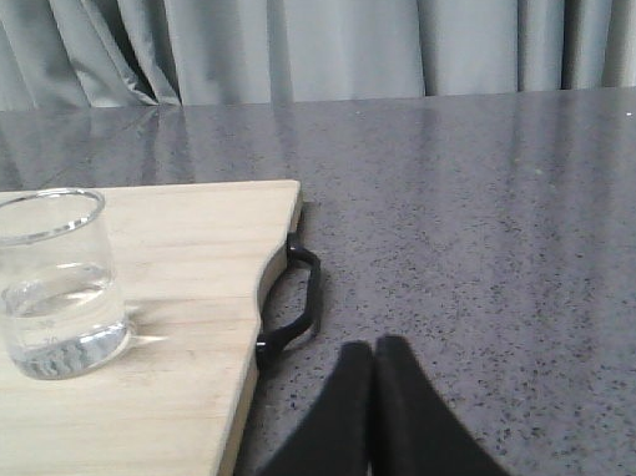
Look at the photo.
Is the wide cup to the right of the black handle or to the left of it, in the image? left
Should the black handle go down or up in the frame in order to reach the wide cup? up
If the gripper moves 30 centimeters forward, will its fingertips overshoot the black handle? yes
